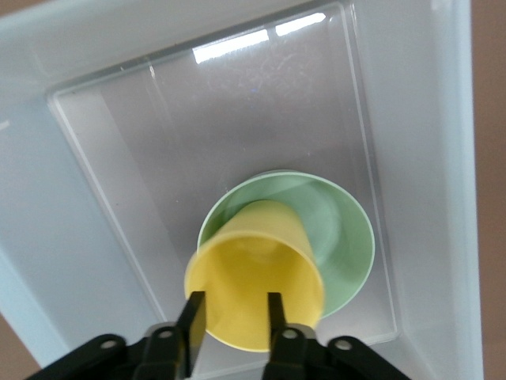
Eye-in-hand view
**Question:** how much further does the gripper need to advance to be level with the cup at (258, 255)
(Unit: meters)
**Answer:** 0.088 meters.

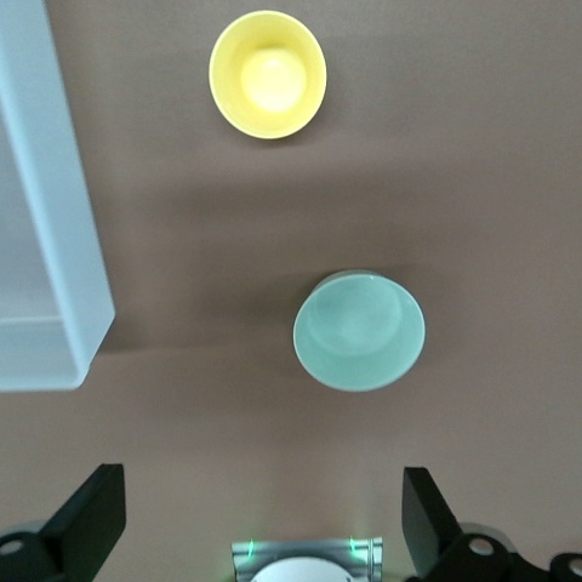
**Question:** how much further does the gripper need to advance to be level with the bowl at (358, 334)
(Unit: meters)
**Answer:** 0.316 meters.

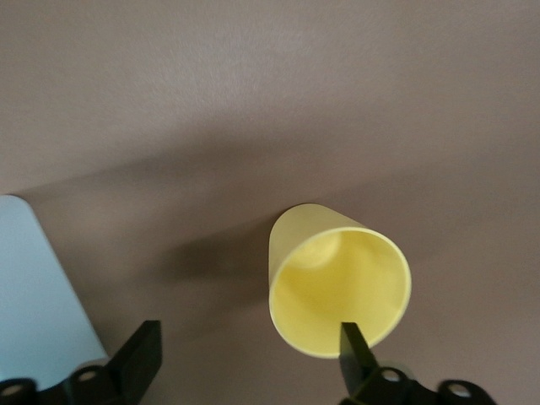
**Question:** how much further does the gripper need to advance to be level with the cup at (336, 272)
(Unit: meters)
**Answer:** 0.079 meters.

